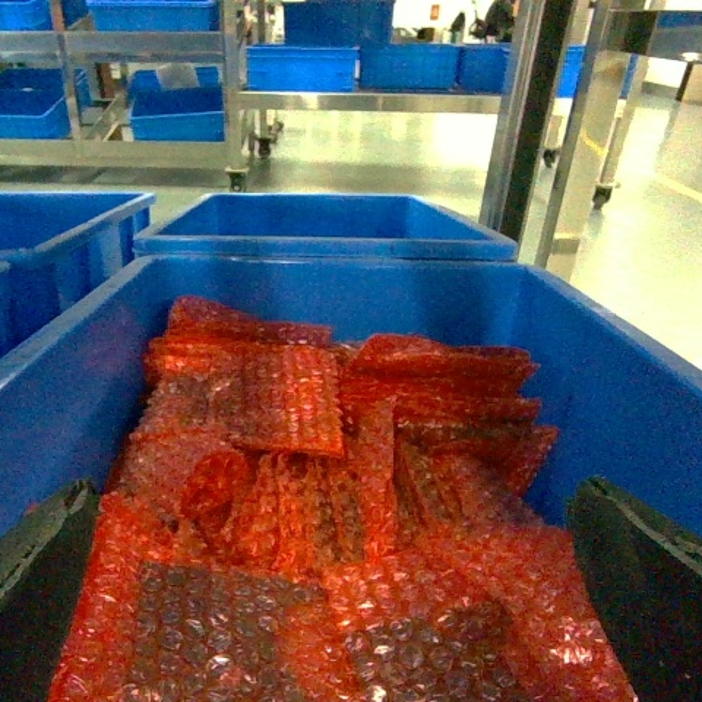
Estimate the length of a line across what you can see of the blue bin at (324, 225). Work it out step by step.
Physical size: about 35.3 cm
Edge pixels: (161, 223), (486, 228)
Size in pixels = sqrt((486 - 161)^2 + (228 - 223)^2) = 325 px
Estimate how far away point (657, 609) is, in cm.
8.1
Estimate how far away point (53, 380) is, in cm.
31.5
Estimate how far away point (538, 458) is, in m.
0.404
